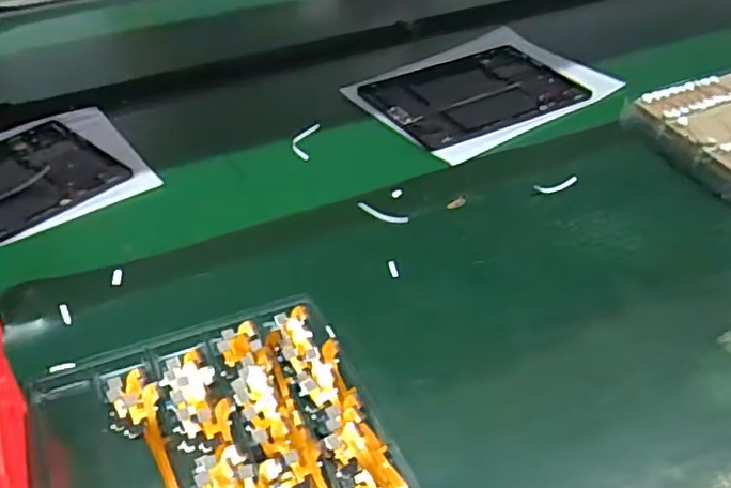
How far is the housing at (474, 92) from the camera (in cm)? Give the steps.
Edges: (358, 88), (590, 94)
Real size ≈ 27.5 cm
Size in the image = √((590 - 358)² + (94 - 88)²) = 232 px
Focal length ≈ 650 px
Depth = focal length × real size / size in the image = 650 × 27.5 / 232 = 77.0 cm
